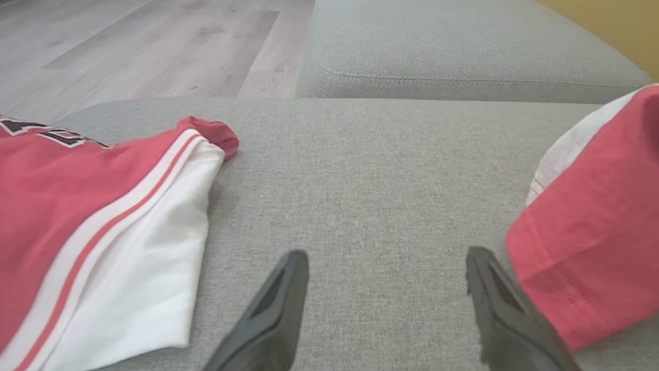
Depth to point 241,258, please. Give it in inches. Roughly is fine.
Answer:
8 in.
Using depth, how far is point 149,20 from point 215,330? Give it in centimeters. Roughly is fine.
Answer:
226 cm.
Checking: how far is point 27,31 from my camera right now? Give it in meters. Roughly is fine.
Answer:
1.95 m.
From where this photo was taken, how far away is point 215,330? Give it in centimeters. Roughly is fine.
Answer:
18 cm.
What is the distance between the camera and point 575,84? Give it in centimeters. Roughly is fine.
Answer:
56 cm.
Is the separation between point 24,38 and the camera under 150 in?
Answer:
Yes.
